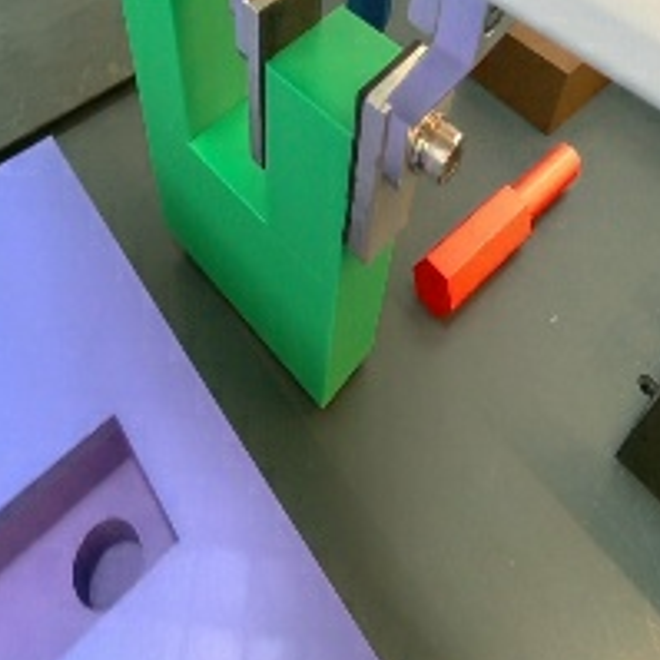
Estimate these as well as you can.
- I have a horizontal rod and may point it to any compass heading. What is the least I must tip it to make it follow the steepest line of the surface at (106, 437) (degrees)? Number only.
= 90
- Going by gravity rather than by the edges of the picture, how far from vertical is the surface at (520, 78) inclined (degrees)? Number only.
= 2
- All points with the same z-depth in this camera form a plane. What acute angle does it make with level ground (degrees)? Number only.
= 35
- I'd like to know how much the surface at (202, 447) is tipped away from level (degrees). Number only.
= 1
